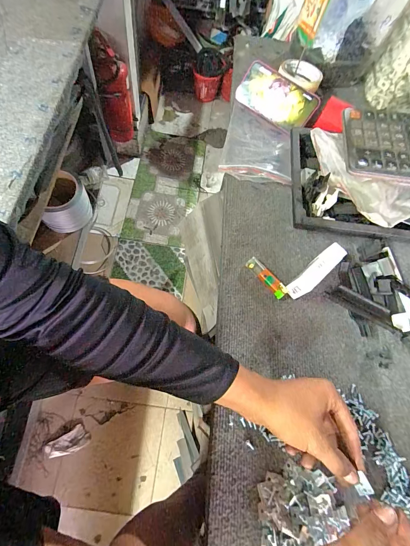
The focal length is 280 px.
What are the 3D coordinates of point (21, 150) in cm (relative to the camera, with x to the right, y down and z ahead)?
(-41.8, -27.9, 59.9)

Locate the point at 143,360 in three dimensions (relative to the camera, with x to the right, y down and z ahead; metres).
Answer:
(-0.066, 0.092, 0.299)

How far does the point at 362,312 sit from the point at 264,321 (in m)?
0.158

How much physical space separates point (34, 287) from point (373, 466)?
18.64 inches

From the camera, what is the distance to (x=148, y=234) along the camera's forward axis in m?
1.618

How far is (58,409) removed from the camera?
49.62 inches

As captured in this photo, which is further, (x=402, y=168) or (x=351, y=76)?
(x=351, y=76)

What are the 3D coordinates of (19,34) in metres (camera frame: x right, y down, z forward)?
(-0.504, -0.651, 0.699)

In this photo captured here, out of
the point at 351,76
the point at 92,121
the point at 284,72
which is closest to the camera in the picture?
the point at 284,72

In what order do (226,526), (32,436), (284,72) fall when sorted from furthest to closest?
1. (32,436)
2. (284,72)
3. (226,526)

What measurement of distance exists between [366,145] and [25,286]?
51.9 cm

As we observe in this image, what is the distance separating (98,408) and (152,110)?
2.073 meters

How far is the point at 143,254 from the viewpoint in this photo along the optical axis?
5.101 feet

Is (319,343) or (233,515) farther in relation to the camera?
(319,343)

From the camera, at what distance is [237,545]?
0.362 meters

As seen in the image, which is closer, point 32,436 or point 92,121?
point 32,436

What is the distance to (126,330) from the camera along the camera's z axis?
0.977 feet

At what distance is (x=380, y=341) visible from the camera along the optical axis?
1.505 feet

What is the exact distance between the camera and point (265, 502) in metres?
0.377

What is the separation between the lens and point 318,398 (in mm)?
325

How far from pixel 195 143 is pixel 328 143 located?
1643mm

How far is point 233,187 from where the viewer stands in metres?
0.525

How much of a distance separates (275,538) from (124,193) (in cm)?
167.2
